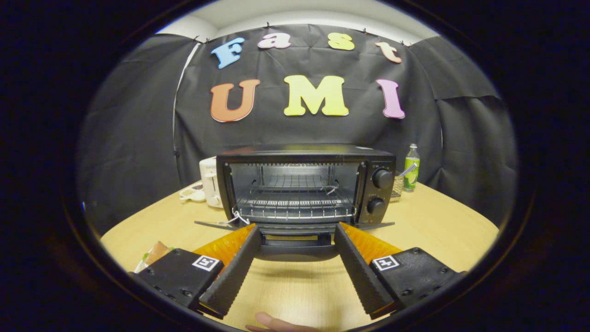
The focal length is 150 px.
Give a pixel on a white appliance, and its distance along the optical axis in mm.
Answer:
[209, 184], 375 mm

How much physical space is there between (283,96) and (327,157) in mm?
667

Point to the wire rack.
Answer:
[295, 203]

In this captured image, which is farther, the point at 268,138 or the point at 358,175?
the point at 268,138

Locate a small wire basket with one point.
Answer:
[396,184]

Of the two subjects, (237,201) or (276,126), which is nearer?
(237,201)

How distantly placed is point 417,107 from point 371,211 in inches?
37.61

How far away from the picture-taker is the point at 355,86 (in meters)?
0.69

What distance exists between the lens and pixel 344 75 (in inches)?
27.14

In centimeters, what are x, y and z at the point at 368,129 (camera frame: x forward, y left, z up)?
(71.1, -36.6, 26.1)

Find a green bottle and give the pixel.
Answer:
[411,168]

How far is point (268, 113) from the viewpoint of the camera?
2.406ft

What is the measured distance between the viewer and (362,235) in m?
0.11

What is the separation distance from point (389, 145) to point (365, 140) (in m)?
0.16

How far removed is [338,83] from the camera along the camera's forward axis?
698 mm

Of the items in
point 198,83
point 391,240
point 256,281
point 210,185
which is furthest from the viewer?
point 198,83

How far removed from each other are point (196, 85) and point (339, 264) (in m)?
1.22

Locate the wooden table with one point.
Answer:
(438, 216)

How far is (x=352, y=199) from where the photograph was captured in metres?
0.28

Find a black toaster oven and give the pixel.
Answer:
(304, 184)

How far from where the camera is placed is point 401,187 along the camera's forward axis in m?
0.42

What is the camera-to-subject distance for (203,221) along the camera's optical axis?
1.085 feet

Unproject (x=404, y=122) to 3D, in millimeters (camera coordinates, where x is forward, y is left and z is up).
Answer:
(695, -637, 344)
